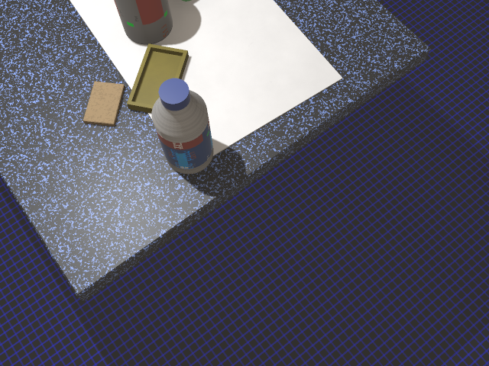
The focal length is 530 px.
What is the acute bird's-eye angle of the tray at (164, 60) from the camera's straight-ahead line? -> approx. 15°
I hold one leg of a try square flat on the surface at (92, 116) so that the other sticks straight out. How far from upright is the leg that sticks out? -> approx. 0°
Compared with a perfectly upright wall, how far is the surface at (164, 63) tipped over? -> approx. 90°
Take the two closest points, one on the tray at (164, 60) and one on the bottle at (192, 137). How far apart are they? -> approx. 27 mm
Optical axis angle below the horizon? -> approx. 67°
